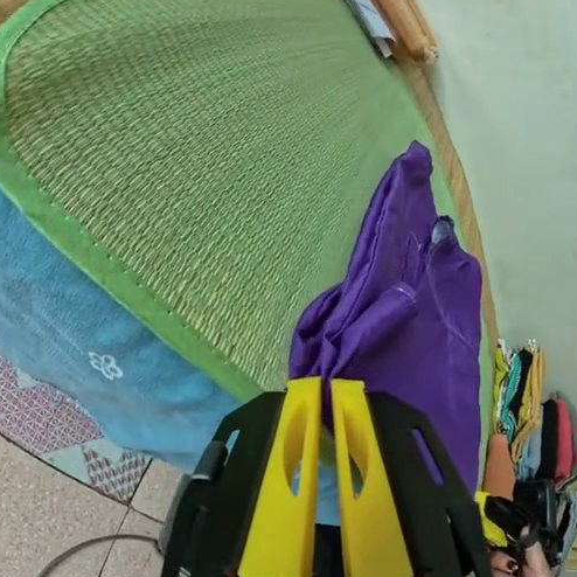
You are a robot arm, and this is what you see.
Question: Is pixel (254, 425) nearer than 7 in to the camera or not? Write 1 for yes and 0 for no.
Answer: 1

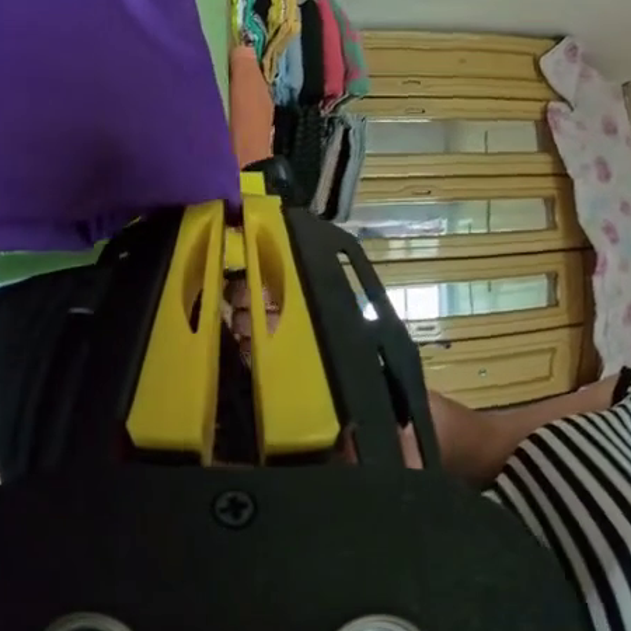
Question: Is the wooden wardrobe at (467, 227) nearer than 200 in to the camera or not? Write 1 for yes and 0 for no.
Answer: 1

